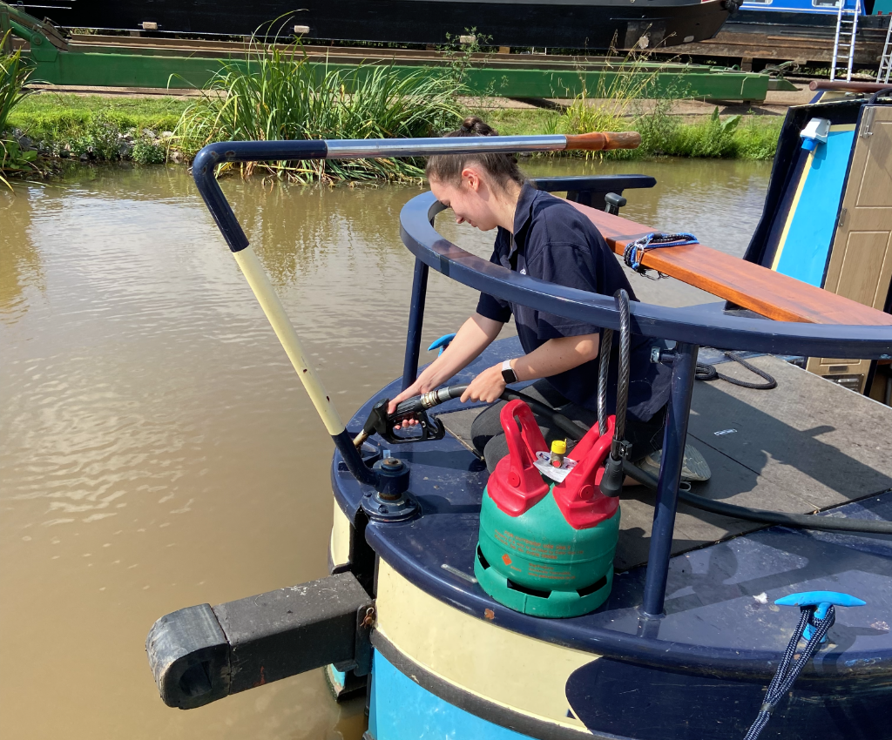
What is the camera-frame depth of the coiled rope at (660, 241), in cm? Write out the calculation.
Edge pixels: (631, 268), (690, 233)
Actual size across the view ≈ 22.5 cm
Size in the image = sqrt((690 - 631)^2 + (268 - 233)^2) = 69 px
Focal length ≈ 800 px
Distance = focal length * actual size / size in the image = 800 * 22.5 / 69 = 260.9 cm
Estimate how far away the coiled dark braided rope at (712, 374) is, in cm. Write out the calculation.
Edge pixels: (695, 370), (777, 383)
Actual size across the view ≈ 31.3 cm
Size in the image = sqrt((777 - 695)^2 + (383 - 370)^2) = 83 px
Distance = focal length * actual size / size in the image = 800 * 31.3 / 83 = 301.7 cm
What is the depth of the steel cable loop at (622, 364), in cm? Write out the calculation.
Edge pixels: (623, 289), (619, 459)
Actual size across the view ≈ 32.5 cm
Size in the image = sqrt((623 - 619)^2 + (459 - 289)^2) = 170 px
Distance = focal length * actual size / size in the image = 800 * 32.5 / 170 = 152.9 cm
